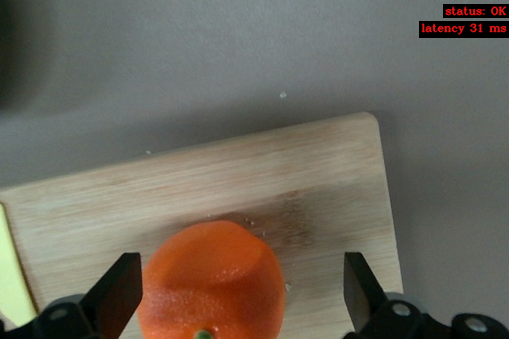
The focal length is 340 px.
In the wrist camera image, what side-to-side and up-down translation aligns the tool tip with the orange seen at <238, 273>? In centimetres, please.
left: 0.2cm, then down: 0.4cm
